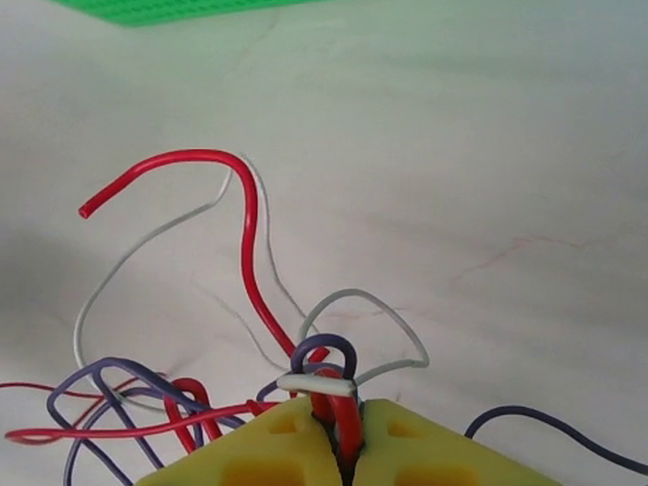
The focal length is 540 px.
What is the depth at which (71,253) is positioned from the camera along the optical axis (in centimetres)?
30.6

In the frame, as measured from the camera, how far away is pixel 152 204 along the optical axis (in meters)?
0.284

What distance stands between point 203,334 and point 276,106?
11.4cm

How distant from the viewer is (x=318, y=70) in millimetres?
251

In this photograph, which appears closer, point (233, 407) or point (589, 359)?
point (589, 359)

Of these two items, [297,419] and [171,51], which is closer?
[297,419]

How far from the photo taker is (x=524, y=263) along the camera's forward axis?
19.6cm

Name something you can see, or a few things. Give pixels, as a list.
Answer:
- cables [318, 381]

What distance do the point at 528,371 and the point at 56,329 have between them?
0.811 feet

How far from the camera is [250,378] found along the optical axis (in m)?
0.241

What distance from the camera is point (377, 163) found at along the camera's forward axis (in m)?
0.230

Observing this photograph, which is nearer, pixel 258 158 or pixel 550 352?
pixel 550 352

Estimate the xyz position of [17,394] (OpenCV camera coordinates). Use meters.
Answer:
(-0.172, 0.085, 0.307)

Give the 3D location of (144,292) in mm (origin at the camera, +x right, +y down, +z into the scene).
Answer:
(-91, 25, 277)

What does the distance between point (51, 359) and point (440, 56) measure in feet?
0.839

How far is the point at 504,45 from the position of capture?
0.697 feet

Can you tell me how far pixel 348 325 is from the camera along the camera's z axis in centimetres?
22.4

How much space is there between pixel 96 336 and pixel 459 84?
22.0 centimetres
